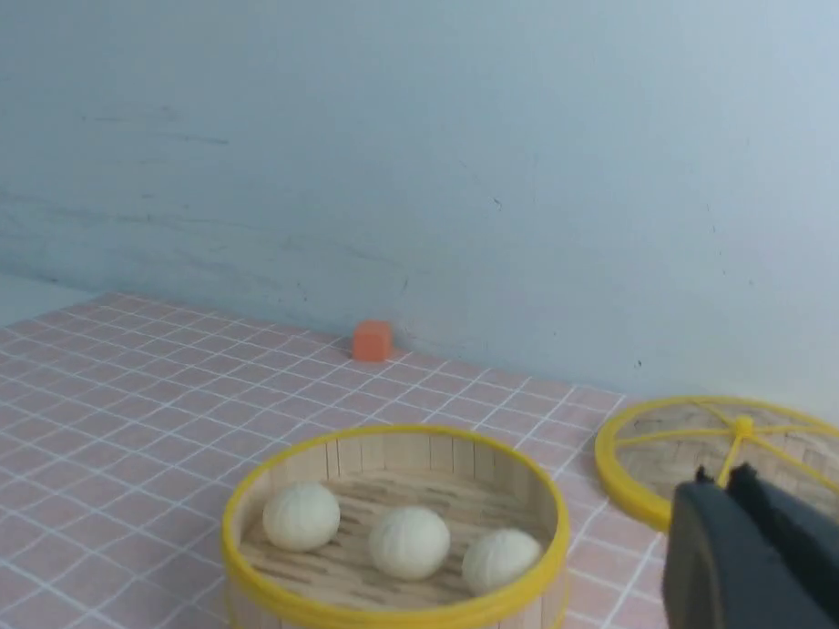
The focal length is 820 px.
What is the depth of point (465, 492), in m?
0.626
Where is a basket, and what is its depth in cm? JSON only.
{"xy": [316, 606], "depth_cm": 46.0}
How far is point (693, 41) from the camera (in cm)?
66.5
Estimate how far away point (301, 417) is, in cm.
82.5
